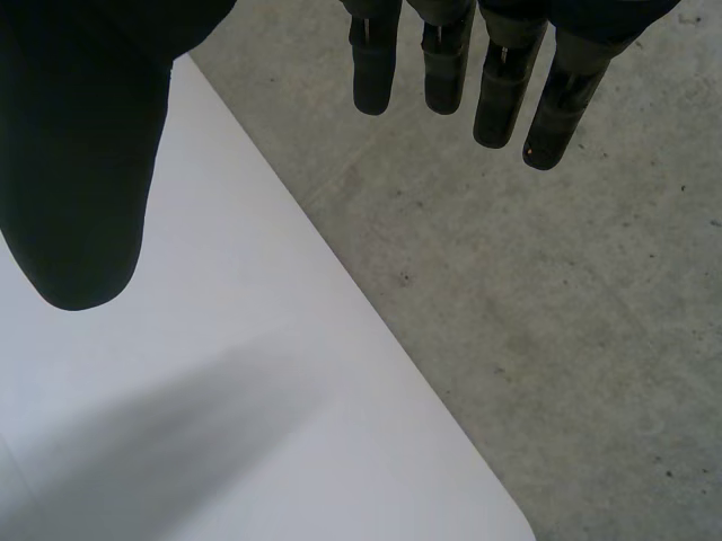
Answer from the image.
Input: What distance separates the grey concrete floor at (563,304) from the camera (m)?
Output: 0.630
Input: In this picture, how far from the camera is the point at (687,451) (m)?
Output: 0.585
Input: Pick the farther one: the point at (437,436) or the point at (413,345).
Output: point at (413,345)
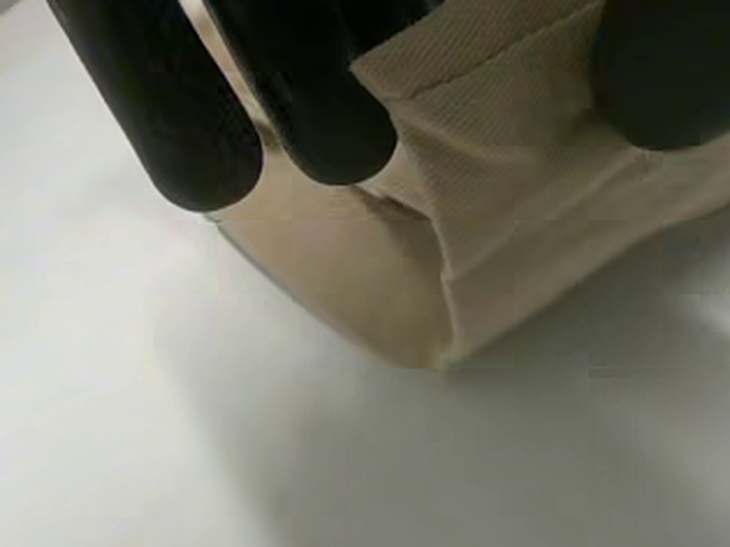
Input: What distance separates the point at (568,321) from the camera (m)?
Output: 0.187
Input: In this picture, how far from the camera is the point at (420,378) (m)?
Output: 0.196
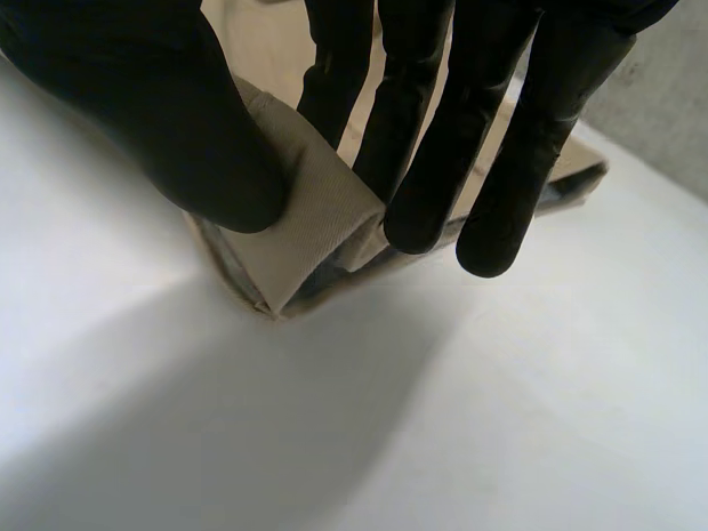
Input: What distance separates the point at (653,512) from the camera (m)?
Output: 0.174
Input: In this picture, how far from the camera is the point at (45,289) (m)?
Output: 0.153
